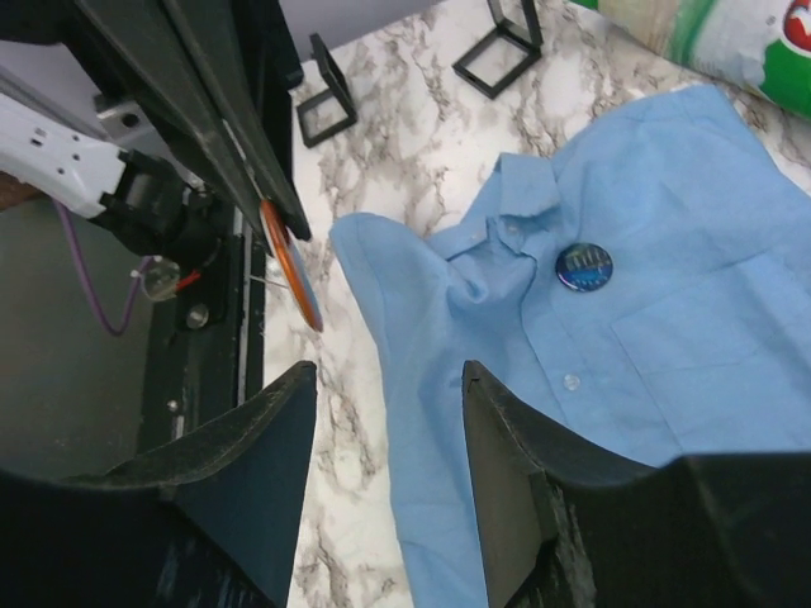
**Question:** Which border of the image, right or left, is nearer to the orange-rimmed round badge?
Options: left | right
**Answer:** left

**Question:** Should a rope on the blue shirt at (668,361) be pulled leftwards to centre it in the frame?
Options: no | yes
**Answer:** yes

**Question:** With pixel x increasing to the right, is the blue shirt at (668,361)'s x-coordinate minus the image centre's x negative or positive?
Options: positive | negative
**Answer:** positive

